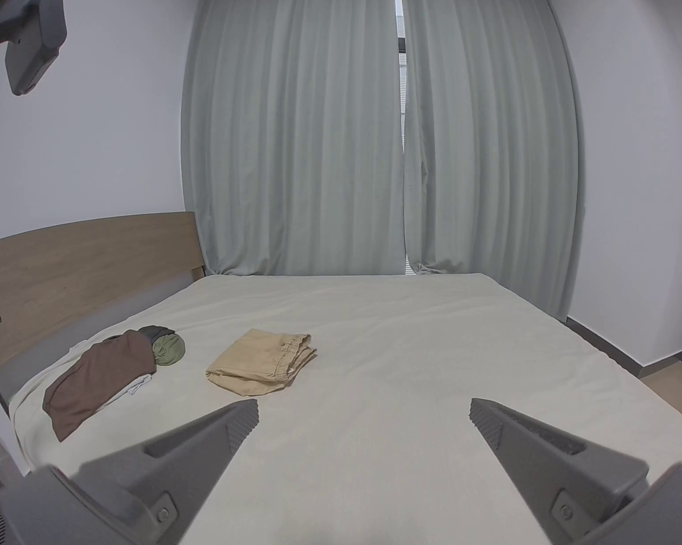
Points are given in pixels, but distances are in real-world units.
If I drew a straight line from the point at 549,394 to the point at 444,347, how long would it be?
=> About 31.1 cm
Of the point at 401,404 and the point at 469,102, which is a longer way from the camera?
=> The point at 469,102
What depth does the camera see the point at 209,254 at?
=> About 155.8 cm
